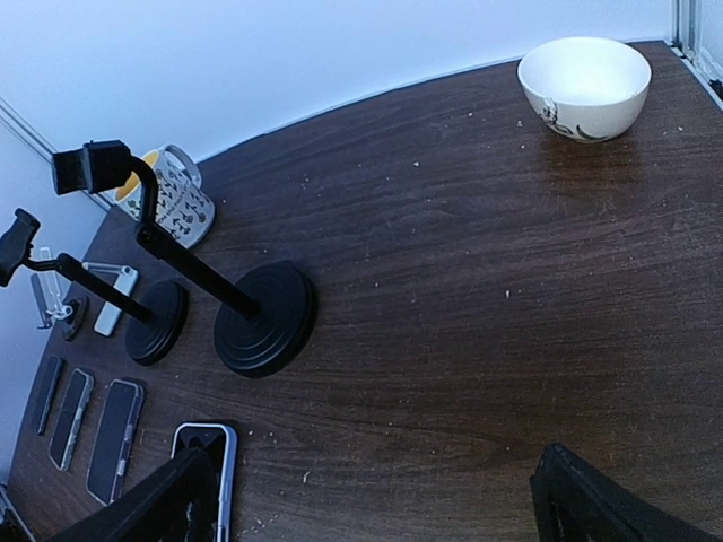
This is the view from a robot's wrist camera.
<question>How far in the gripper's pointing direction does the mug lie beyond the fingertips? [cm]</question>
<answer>37.0 cm</answer>
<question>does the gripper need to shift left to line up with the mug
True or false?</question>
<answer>true</answer>
